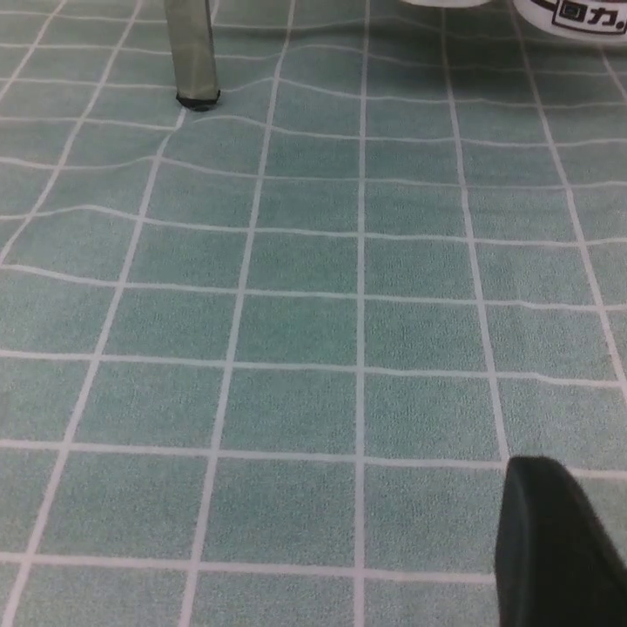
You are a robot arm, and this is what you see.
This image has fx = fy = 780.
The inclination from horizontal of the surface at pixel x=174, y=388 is 0°.
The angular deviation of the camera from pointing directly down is 48°.
